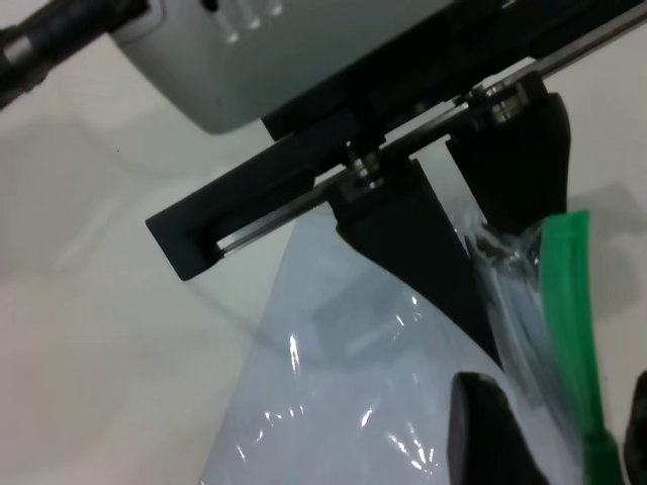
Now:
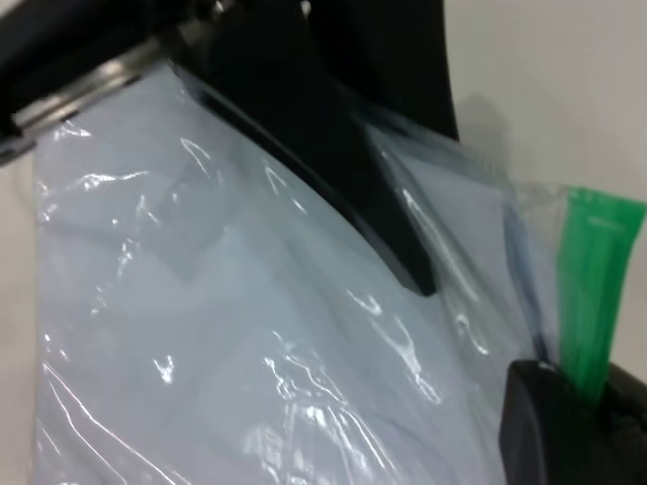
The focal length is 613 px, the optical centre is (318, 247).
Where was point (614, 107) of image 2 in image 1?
out of view
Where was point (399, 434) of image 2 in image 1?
out of view
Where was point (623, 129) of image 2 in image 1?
out of view
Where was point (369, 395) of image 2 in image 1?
hidden
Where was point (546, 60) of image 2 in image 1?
out of view
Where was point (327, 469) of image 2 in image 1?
out of view
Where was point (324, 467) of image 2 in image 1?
out of view
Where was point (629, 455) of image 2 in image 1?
on the gripper
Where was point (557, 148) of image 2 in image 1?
out of view
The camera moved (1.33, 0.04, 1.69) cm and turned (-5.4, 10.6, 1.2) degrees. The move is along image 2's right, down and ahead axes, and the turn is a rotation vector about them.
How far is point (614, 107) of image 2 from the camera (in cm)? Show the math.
Same point in image 1: out of view, so can't triangulate
Depth ≈ 22.8 cm
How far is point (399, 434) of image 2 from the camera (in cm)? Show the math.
Same point in image 1: out of view, so can't triangulate
Depth ≈ 21.1 cm
